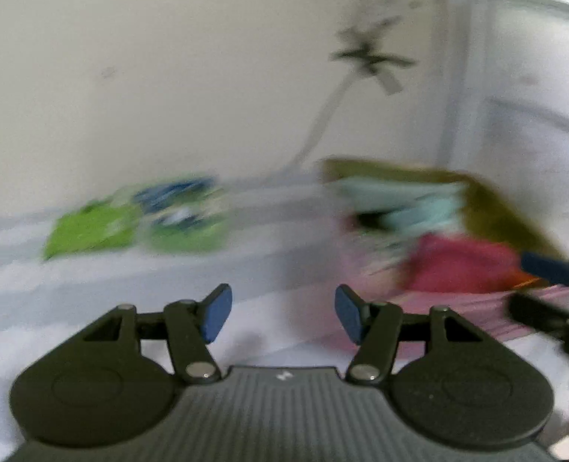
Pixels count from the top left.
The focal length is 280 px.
Question: What's farther from the viewpoint: the pink cloth at (x=459, y=265) or the open cardboard box at (x=501, y=206)?
Answer: The open cardboard box

Question: For this image, is the camera closer to point (x=142, y=28) or not, when compared with point (x=363, y=316)? Answer yes or no.
Answer: No

Question: What depth would a depth sensor at the camera report for the cream wall at (x=158, y=97)?
Answer: 36.1 cm

Question: How far would I have to move to get from the pink cloth at (x=459, y=265) to the cream wall at (x=158, y=97) in a straight line?
Answer: 45.0 cm

Question: Point (x=413, y=149) to the open cardboard box at (x=501, y=206), how far?
Answer: 35.8 cm

Question: Is distance camera to point (x=331, y=89) smaller than 30 cm? Answer yes or no.
Answer: No

Question: At what distance from the camera does point (x=83, y=171) appear?
Answer: 35.9 cm

